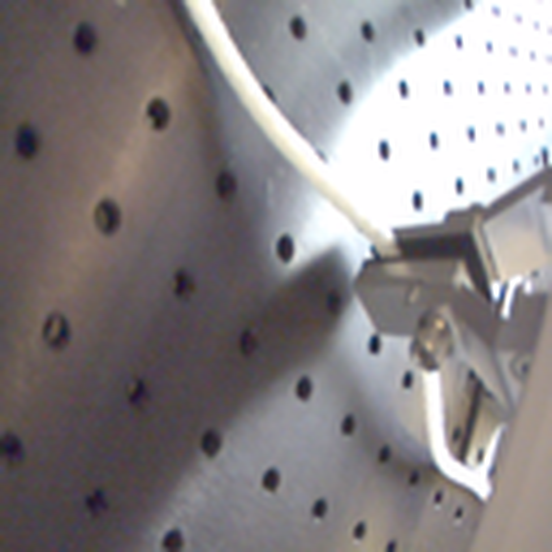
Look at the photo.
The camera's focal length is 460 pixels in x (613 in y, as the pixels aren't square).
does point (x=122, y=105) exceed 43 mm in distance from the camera yep
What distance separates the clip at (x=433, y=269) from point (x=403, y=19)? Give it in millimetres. The distance is about 98 mm.
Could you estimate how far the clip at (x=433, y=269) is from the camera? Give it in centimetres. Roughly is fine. The camera is 11 cm from the clip at (x=433, y=269).
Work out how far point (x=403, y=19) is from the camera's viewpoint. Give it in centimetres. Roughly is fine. Roughly 17 cm.
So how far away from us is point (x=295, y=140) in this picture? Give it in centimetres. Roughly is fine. Maybe 12 cm.
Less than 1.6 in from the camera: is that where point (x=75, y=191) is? nope
